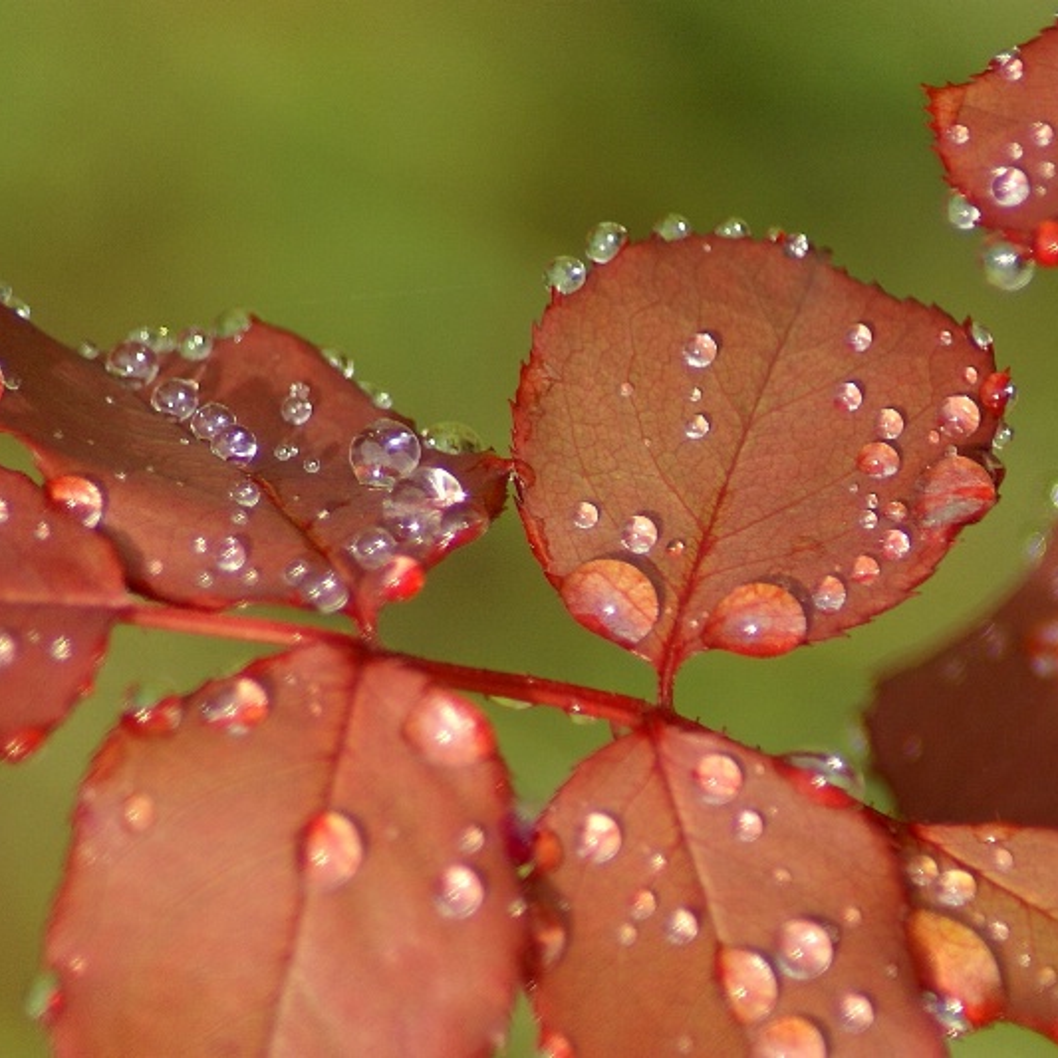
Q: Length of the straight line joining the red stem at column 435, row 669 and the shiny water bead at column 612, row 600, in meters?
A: Just about 0.010 m.
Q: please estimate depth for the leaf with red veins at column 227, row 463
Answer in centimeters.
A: Maybe 10.1 cm.
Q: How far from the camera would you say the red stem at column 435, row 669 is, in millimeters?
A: 95 mm, roughly.
